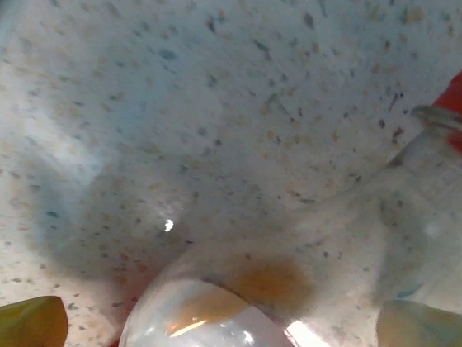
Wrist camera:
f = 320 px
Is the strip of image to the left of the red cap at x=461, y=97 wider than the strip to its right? yes
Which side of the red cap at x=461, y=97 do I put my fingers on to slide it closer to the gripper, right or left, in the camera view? right
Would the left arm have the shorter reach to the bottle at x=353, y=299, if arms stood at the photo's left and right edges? no
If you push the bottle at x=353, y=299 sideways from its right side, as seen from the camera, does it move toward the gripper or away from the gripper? toward the gripper
